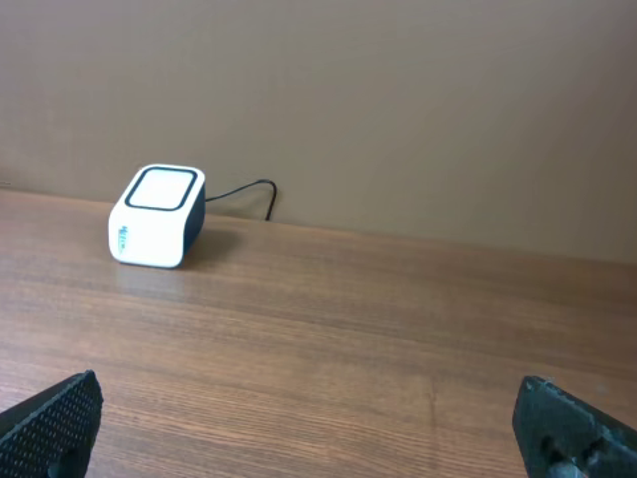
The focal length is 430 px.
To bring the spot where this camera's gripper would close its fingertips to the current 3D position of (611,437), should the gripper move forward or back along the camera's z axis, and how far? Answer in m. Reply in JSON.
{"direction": "back", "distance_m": 0.028}

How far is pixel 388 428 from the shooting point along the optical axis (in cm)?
31.9

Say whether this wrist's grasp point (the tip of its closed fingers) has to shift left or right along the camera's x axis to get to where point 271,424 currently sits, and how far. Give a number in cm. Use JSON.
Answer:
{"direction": "left", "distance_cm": 3.2}

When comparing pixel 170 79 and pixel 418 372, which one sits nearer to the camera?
pixel 418 372

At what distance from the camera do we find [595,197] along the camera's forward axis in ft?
1.897

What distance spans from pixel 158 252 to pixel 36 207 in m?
0.275

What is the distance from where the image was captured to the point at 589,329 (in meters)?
0.458

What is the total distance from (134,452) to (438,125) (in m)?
0.490

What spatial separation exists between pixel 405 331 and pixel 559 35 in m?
0.390

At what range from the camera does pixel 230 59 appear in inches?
21.98

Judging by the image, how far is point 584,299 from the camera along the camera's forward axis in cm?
51.4

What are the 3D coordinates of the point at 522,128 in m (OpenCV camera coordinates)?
(0.260, -0.141, 0.552)

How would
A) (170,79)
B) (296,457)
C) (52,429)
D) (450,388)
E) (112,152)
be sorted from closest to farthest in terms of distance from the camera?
(52,429) < (296,457) < (450,388) < (170,79) < (112,152)

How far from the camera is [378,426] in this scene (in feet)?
1.047

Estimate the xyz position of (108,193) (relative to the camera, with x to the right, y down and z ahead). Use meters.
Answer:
(-0.330, -0.072, 0.665)

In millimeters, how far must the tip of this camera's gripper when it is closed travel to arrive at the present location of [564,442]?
50

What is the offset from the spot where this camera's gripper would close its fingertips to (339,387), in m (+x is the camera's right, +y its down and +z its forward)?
(0.019, 0.086, 0.258)

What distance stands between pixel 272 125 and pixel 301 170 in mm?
74

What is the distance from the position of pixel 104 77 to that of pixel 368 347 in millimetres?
510

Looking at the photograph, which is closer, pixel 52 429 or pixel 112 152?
pixel 52 429

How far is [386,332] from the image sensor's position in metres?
0.424

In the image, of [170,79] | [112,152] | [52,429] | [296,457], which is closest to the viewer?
[52,429]

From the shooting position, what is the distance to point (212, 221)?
24.59 inches

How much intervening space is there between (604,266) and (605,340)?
20.0 centimetres

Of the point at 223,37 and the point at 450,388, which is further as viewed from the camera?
the point at 223,37

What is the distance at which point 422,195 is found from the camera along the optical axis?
0.606m

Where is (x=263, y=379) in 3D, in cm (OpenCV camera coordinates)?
(-4.5, 11.5, 35.3)
